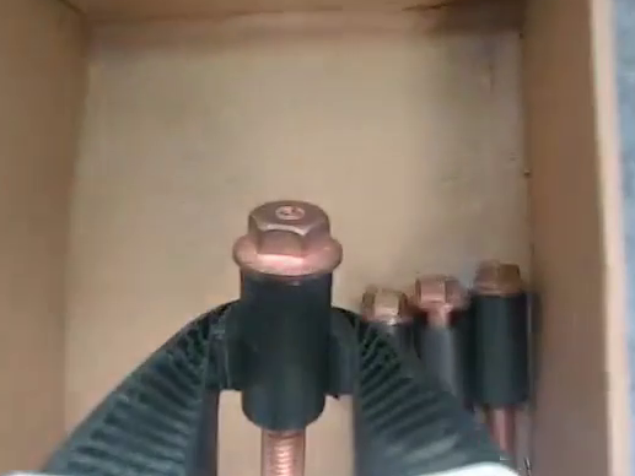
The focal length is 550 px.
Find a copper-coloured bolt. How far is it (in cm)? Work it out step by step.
Position in the image: (439, 295)
Edges: (422, 276), (453, 313)
Size in pixels = √((453 - 422)² + (313 - 276)²) = 48 px
Actual size ≈ 1.7 cm
Distance = focal length × actual size / size in pixels = 550 × 1.7 / 48 = 19.5 cm
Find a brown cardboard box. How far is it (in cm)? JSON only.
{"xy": [420, 91], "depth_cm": 21.2}
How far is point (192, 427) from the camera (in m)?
0.088
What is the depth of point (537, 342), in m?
0.186
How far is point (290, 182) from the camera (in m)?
0.216
